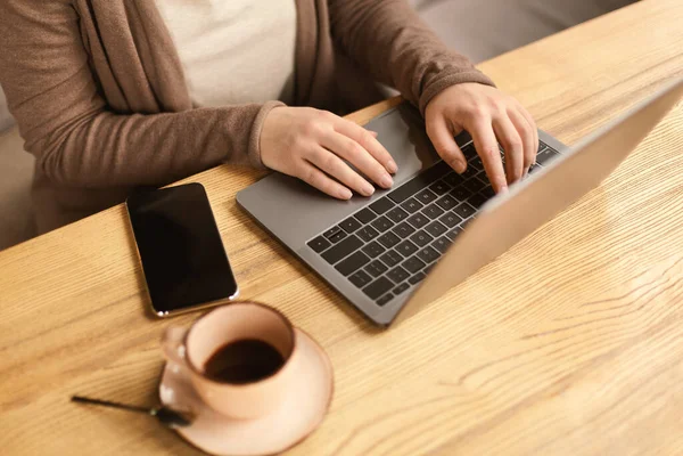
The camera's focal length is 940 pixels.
### What distance separates the laptop keyboard from the camera in cm?
From the viewpoint of this photo, the laptop keyboard is 92.6 centimeters away.

### Depth of the keyboard key located at (419,182) from the viewer in cm?
The keyboard key located at (419,182) sits 97.8 centimeters from the camera.

### Work out how far the ceramic mug is from the camera's viewpoint. Report lengths in cm.
The distance from the camera to the ceramic mug comes out to 77.5 centimeters.

### Report the point-to-point distance between the metal spoon located at (156,413) and the keyboard key located at (419,182). Report lengths in cm.
The estimated distance from the keyboard key located at (419,182) to the metal spoon located at (156,413) is 36.7 centimeters.

### Judging by depth only, is pixel (260,24) nearer to the viewer than the smartphone? (Y/N)
N

### Distance of pixel (212,144) from camera < 41 centimeters? (Y/N)
N

